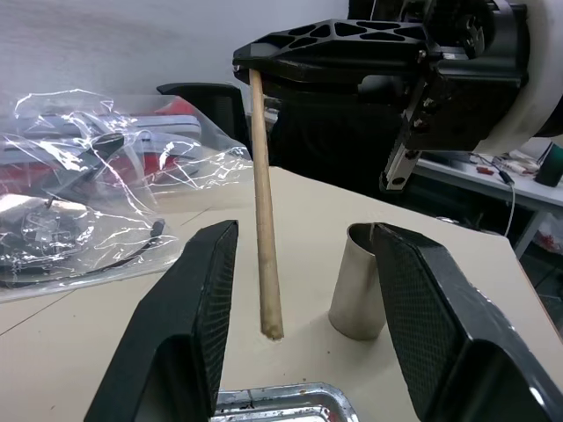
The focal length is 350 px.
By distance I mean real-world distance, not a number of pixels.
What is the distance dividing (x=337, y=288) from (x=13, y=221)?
0.928 feet

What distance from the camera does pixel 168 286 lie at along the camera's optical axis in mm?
67

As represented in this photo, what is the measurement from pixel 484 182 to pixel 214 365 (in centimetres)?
111.8

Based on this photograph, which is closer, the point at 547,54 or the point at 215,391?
the point at 215,391

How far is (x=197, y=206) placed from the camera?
1.400 feet

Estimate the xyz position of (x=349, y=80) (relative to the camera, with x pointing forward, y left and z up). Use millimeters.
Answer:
(136, -27, 52)

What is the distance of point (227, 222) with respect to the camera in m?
0.085

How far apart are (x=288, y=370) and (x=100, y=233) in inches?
8.35

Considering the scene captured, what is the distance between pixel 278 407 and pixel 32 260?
0.227 m

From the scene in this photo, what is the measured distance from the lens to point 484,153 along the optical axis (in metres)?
0.149

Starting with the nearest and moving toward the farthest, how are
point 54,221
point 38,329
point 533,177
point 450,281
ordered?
point 450,281 → point 38,329 → point 54,221 → point 533,177

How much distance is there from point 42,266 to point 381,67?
291mm

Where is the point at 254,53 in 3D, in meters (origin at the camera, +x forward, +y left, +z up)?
(0.138, 0.010, 0.064)

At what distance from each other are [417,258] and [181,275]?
0.161 feet

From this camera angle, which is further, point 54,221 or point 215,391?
point 54,221

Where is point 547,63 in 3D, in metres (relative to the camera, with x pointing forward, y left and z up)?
(0.117, -0.092, 0.051)

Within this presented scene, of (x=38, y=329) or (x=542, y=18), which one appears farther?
(x=38, y=329)

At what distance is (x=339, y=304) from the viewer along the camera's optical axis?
275mm

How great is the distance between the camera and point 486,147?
0.148 metres

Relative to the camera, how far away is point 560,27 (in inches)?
4.52

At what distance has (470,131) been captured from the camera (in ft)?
0.449

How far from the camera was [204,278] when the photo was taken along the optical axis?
0.068 m

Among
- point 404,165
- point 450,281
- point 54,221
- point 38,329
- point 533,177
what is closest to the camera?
point 450,281
